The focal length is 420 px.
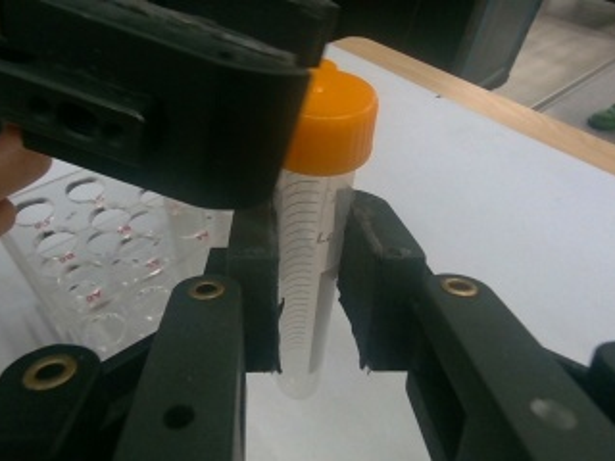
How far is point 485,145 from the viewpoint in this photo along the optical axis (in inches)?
15.00

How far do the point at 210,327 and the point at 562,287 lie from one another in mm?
273

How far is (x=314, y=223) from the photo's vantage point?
0.082 m

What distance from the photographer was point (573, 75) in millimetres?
2311

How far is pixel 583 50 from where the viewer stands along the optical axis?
2595 mm

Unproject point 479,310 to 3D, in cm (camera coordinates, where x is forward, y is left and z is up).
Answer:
(7.0, -2.8, -1.3)

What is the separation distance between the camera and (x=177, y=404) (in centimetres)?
4.8

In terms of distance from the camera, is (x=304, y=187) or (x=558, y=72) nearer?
(x=304, y=187)

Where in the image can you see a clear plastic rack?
[83, 250]

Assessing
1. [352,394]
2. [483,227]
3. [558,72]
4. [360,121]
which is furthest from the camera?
[558,72]

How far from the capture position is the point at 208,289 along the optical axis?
7.2 cm

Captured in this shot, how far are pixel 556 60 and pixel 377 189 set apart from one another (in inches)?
105.76

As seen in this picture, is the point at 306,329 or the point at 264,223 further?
the point at 306,329

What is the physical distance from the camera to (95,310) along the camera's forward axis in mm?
148

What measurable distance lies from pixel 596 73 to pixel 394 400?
9.153ft

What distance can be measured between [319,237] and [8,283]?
22.1 cm

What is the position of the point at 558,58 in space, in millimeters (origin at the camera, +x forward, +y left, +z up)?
(2470, -1422, 980)

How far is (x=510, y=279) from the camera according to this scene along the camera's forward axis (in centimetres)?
27.1
